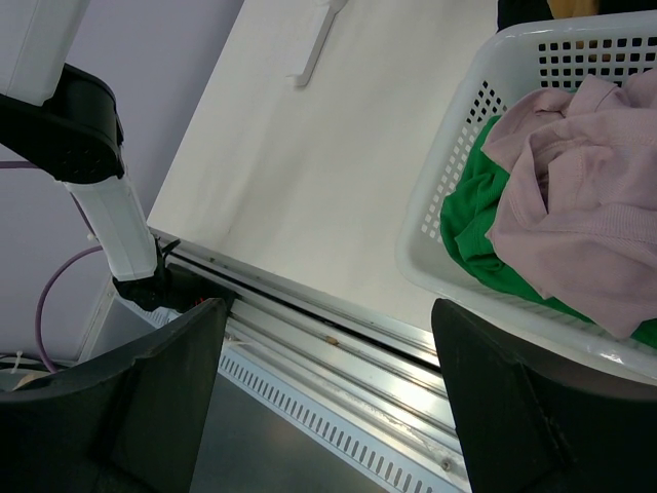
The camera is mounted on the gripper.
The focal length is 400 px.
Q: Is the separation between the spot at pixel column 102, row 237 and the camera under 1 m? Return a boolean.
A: True
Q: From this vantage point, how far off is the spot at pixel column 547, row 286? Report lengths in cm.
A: 26.9
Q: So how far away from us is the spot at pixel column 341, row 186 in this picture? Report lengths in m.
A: 0.577
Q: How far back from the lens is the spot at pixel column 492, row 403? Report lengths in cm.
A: 9.3
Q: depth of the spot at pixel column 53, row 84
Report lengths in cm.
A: 32.0
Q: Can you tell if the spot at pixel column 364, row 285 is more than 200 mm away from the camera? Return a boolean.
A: True
